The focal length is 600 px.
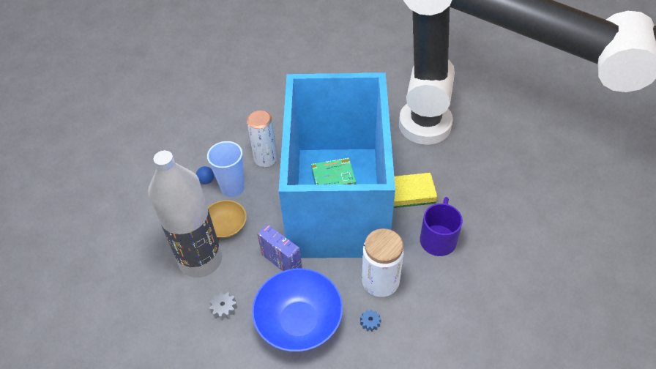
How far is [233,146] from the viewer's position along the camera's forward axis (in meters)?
1.246

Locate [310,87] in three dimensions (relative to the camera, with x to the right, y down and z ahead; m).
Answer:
(-0.037, -0.198, 1.218)

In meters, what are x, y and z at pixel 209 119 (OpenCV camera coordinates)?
(-0.286, -0.157, 1.442)

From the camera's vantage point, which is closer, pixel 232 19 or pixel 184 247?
pixel 184 247

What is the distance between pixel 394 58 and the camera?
5.131 feet

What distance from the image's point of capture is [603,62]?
0.990 meters

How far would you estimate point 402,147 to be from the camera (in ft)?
4.501

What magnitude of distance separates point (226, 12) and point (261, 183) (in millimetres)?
644

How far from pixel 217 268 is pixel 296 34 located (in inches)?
29.46

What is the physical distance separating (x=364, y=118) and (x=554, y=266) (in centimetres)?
49.1

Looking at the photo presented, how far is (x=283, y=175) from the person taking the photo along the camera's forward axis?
41.16 inches

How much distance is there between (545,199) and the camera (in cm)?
127.1

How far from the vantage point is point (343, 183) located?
1.269 meters

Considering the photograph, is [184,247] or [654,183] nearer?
[184,247]

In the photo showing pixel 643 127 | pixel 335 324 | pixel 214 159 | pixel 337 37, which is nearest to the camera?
pixel 335 324

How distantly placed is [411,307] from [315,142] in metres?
0.440

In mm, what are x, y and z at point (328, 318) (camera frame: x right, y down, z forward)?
(1, 248, 1098)

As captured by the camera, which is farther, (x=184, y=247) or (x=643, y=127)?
(x=643, y=127)

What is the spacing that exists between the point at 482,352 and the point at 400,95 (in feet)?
2.204

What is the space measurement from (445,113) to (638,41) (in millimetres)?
483

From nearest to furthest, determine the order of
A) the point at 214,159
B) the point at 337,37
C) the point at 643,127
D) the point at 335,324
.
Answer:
the point at 335,324 → the point at 214,159 → the point at 643,127 → the point at 337,37

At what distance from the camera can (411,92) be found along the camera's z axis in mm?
1271

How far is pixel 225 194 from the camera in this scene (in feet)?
4.242
